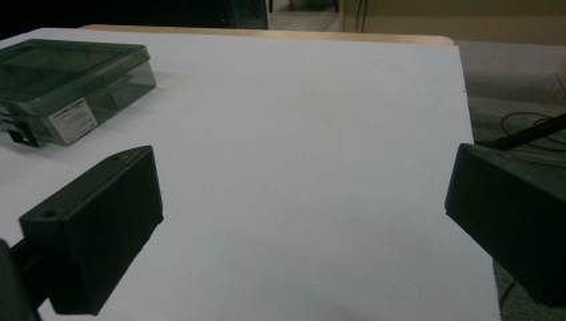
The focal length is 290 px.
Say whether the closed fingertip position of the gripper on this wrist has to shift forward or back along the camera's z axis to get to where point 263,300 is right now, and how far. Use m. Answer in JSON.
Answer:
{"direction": "forward", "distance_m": 0.028}

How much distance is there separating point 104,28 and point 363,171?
2.361 ft

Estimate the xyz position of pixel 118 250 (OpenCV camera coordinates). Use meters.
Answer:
(-0.040, 0.022, 0.070)

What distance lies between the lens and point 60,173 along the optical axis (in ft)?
0.76

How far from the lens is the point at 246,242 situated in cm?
16.6

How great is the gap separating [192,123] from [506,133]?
153.3cm

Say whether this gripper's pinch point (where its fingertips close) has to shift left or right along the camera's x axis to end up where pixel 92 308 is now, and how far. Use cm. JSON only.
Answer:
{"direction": "left", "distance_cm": 4.9}

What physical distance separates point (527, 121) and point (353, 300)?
169.9 cm

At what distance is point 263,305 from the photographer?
0.14m

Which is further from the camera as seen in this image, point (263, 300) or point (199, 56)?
point (199, 56)

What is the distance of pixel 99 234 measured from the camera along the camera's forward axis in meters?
0.06

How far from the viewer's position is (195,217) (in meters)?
0.18

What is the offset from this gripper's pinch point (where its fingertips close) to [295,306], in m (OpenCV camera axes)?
(-0.003, 0.062, 0.024)

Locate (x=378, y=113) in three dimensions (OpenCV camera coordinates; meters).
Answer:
(0.085, -0.042, 0.258)

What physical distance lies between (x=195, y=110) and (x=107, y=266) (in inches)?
9.58

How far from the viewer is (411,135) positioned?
0.23 meters

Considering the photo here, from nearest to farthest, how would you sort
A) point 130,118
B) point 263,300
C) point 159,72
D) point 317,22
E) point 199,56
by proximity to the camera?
point 263,300 < point 130,118 < point 159,72 < point 199,56 < point 317,22

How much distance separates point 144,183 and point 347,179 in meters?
0.14

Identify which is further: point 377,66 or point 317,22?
point 317,22

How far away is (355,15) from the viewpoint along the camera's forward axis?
1.44 metres

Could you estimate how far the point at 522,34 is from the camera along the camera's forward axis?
3.998 feet

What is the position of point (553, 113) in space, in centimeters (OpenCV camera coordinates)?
(131.2, -22.8, 139.8)

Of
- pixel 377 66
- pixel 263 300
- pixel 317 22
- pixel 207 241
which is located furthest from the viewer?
pixel 317 22

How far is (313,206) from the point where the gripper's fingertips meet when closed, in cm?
7.4

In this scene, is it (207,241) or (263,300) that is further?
(207,241)

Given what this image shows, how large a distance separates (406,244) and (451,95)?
0.583ft

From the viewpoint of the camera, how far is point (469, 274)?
0.456ft
